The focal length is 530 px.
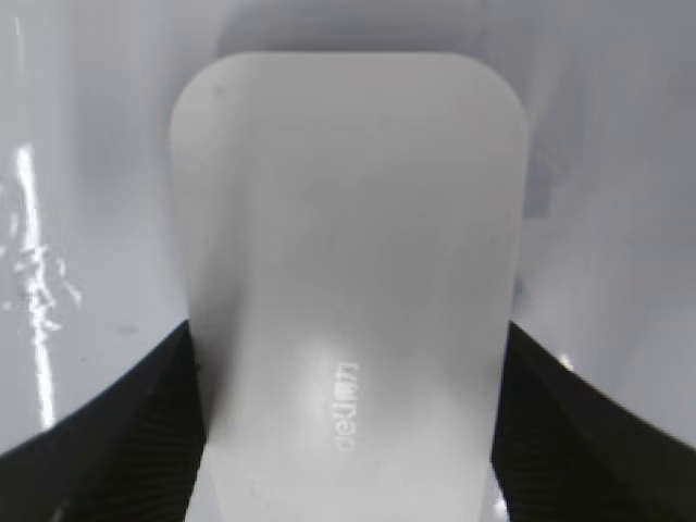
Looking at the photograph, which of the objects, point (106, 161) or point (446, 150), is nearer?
point (446, 150)

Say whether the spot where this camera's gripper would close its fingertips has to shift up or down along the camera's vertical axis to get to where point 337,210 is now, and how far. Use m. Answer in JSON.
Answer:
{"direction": "up", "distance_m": 0.031}

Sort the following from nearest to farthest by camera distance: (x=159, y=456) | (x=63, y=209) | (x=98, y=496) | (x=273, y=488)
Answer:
(x=98, y=496) → (x=159, y=456) → (x=273, y=488) → (x=63, y=209)

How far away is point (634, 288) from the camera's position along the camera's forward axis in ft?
0.481

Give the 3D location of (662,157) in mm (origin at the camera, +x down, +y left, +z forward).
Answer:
(-20, -76, 131)

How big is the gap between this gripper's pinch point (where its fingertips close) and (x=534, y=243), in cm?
6.0

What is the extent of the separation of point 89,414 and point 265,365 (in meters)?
0.034

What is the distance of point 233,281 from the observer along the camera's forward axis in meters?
0.101

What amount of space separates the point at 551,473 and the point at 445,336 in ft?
0.098

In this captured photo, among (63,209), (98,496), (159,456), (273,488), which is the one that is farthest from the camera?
(63,209)

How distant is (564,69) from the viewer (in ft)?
0.406

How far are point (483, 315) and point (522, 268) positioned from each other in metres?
0.049

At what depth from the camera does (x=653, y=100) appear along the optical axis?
126 millimetres

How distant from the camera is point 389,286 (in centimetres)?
10.0

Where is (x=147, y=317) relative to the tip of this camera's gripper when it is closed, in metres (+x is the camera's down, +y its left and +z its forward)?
(-0.004, 0.057, 0.033)

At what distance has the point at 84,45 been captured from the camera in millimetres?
123

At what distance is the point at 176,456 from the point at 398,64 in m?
0.077

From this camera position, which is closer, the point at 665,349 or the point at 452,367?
the point at 452,367

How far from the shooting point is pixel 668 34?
4.70 inches

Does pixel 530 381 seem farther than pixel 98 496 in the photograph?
Yes

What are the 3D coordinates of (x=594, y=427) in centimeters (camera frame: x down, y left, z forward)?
(2.6, -3.4, 7.6)

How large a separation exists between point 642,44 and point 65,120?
0.136 metres

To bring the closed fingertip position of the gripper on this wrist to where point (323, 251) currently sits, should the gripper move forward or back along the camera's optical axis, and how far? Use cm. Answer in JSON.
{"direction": "back", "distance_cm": 2.3}

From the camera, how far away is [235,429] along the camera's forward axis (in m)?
0.113

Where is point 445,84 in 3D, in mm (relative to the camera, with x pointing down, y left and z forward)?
(-26, -16, 88)

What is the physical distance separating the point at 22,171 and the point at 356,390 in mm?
102

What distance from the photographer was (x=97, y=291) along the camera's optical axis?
0.496 ft
